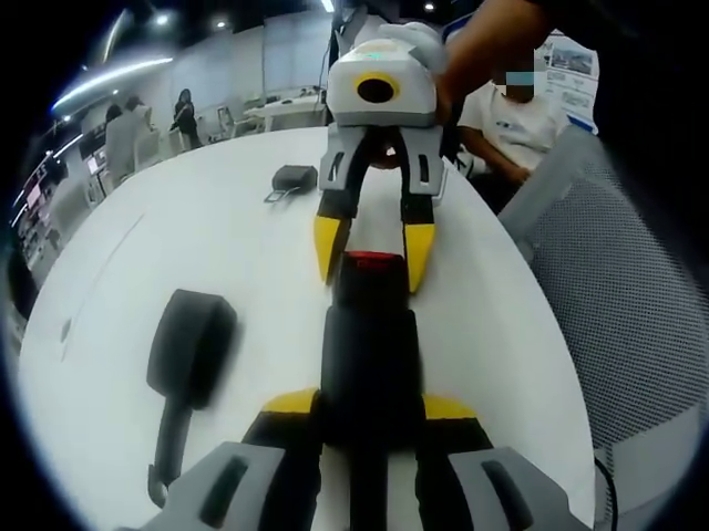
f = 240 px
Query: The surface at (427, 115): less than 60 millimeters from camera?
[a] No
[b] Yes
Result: [a]
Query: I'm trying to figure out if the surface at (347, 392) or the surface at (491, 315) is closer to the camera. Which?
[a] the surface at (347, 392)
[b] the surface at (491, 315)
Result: [a]
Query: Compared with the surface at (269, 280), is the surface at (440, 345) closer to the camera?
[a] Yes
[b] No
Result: [a]
